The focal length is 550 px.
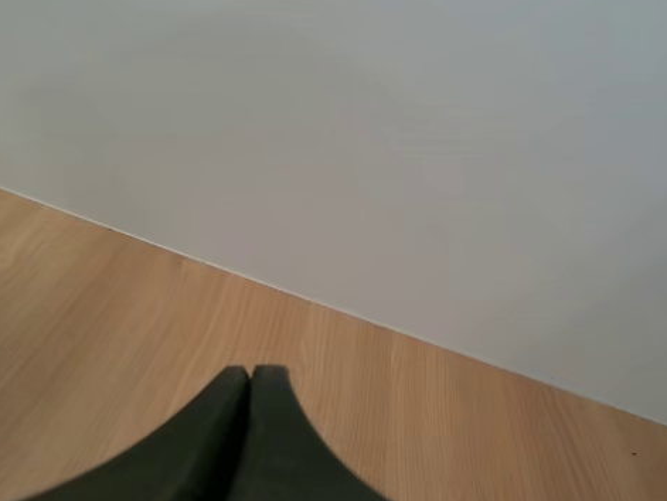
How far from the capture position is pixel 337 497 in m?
0.06

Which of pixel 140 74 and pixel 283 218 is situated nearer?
pixel 140 74

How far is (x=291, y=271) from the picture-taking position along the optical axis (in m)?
0.51

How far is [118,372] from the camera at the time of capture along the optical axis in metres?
0.39

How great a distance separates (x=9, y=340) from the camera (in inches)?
14.83

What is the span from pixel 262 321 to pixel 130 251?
13.7 cm

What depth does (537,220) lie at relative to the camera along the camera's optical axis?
0.45 m

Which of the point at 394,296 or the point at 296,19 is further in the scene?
the point at 394,296

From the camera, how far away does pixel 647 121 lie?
1.303 feet

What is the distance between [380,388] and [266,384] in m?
0.37

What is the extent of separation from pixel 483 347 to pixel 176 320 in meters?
0.29

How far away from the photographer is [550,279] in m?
0.48

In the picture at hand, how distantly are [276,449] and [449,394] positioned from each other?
0.44 meters

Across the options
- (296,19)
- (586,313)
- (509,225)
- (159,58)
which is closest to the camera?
(296,19)

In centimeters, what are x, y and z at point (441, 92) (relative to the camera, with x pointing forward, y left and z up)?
(40.0, -7.8, 11.5)

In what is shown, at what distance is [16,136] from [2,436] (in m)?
0.26

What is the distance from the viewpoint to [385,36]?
38.2 centimetres

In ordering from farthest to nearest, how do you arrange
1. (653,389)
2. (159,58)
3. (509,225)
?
(653,389) → (509,225) → (159,58)

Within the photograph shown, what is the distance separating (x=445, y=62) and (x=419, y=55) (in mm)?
19

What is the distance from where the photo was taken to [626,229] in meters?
0.45

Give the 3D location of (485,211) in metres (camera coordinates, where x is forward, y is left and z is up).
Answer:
(0.450, -0.123, 0.032)

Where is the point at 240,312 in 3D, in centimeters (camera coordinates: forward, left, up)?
(47.7, 8.2, -5.3)
